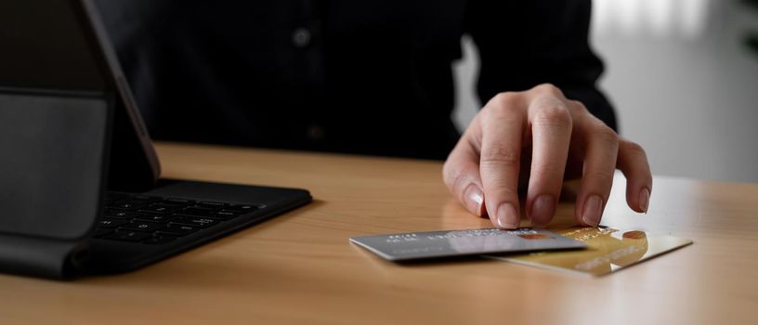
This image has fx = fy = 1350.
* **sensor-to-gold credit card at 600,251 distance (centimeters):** 49.0
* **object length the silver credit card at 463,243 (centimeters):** 8.5
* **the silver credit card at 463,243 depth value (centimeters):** 49.2
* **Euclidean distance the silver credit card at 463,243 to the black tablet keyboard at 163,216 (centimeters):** 11.7
